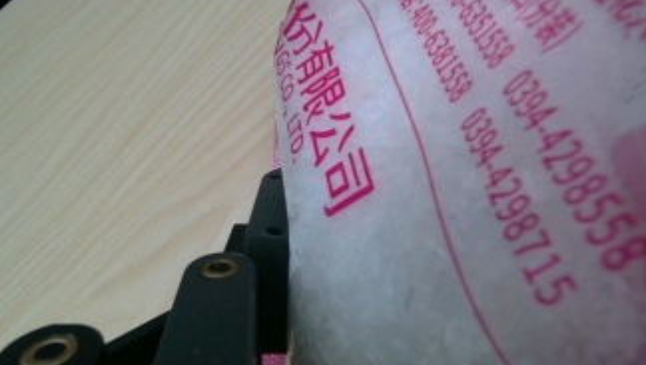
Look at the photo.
| which farther pixel 323,162 or the bag seen at 461,214 | pixel 323,162 |
| pixel 120,174 vs pixel 323,152 nearer camera | pixel 323,152 |
| pixel 316,256 z distance from camera | 3.1 in |
| lens-to-pixel 42,132 distance | 10.1 in |
| pixel 84,144 z distance from camera | 9.3 in |
| pixel 463,264 camera range | 2.3 in |
